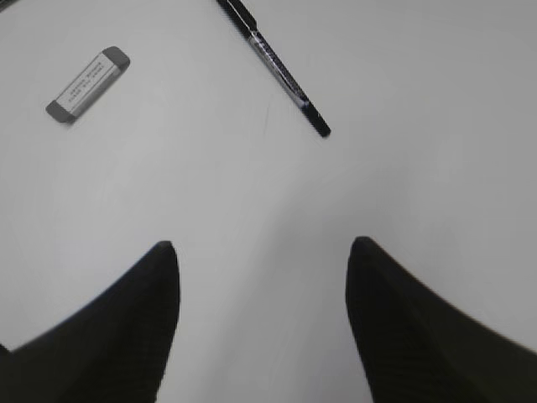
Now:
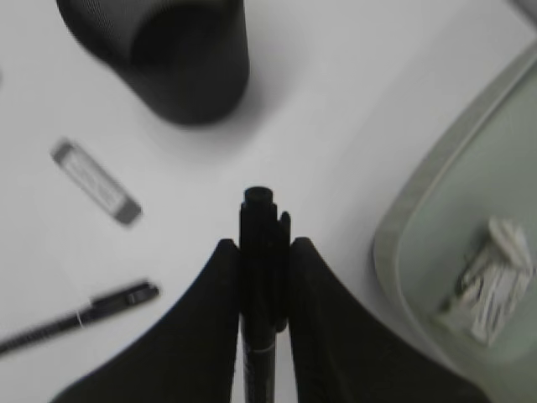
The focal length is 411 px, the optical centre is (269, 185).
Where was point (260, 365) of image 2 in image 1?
moved
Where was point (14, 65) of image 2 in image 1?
out of view
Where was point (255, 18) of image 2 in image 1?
out of view
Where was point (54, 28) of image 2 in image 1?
out of view
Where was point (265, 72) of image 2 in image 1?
out of view
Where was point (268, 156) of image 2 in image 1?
out of view
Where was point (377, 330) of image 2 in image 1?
on the gripper
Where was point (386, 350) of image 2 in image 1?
on the gripper
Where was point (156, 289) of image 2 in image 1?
out of view
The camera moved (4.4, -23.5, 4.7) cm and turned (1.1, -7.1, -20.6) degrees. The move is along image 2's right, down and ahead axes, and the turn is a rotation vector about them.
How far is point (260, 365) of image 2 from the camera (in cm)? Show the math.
Same point in image 1: it moved, so can't triangulate
Estimated depth ≈ 12.7 cm
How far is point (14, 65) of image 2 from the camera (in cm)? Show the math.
Same point in image 1: out of view, so can't triangulate
Estimated depth ≈ 25.2 cm
